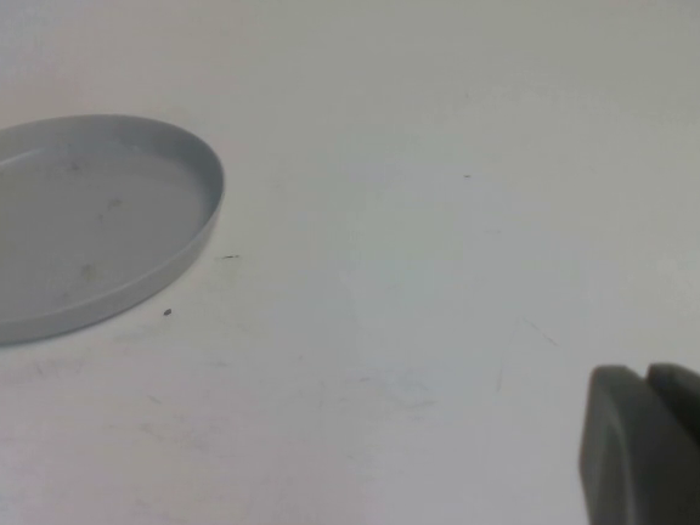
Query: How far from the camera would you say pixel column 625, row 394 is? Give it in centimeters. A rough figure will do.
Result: 10 cm.
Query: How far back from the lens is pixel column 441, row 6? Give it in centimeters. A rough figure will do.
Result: 67 cm.
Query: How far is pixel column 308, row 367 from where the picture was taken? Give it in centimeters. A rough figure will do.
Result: 32 cm.
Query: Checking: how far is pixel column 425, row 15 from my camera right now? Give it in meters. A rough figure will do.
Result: 0.65 m.
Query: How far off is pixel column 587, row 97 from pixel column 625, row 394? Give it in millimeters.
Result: 456 mm.
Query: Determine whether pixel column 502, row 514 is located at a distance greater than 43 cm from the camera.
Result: No.
